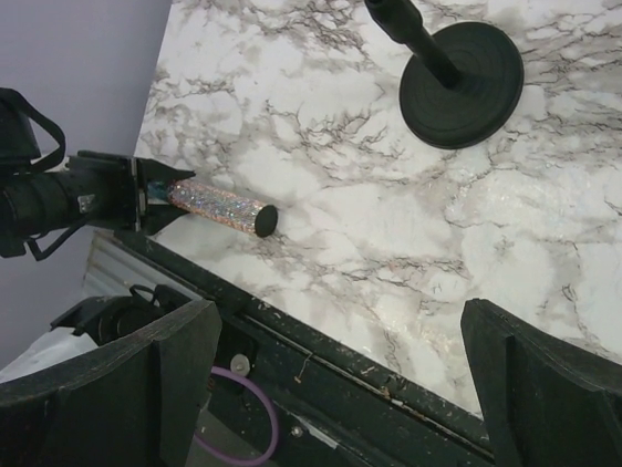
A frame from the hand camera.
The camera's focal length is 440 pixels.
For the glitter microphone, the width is 0.03 m.
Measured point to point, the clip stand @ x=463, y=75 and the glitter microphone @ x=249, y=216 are 0.25 m apart.
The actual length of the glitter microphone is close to 0.15 m.
